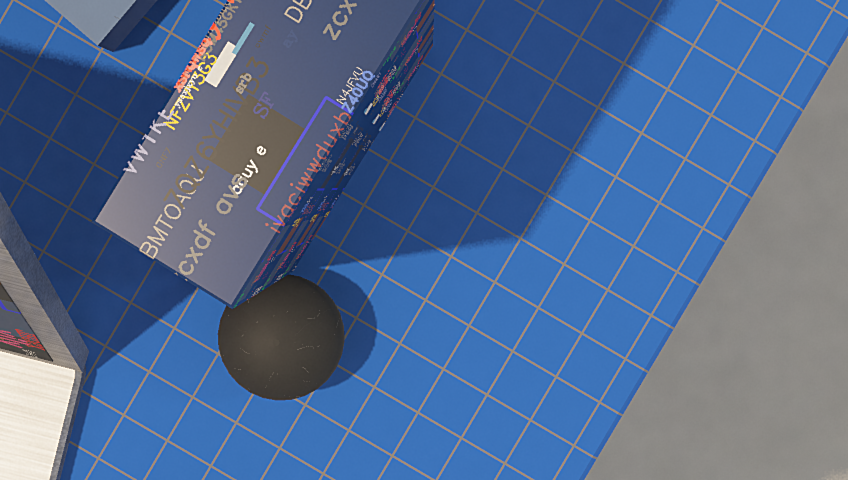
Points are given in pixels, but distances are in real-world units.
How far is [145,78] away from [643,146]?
0.582ft

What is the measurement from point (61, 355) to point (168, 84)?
10.4 centimetres

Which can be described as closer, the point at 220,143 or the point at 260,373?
the point at 220,143

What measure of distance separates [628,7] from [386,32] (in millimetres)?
211

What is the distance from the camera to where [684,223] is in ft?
2.024

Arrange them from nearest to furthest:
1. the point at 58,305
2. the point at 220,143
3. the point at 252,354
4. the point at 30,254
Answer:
the point at 220,143, the point at 30,254, the point at 58,305, the point at 252,354

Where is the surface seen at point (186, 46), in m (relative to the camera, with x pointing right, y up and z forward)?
(-0.084, 0.068, 0.615)

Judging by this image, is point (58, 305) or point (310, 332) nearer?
point (58, 305)

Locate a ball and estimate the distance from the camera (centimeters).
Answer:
[282, 339], 57.5 centimeters

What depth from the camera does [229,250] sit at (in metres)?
0.424

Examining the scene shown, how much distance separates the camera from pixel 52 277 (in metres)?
0.618

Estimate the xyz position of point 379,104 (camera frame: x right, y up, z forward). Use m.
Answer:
(-0.013, 0.040, 0.510)

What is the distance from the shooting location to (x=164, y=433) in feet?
2.033

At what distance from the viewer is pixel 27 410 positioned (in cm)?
60.7

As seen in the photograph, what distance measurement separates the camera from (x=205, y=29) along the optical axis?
0.615 m

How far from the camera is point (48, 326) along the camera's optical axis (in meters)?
0.538

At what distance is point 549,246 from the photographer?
61.7 centimetres

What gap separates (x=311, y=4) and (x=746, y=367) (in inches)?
46.00
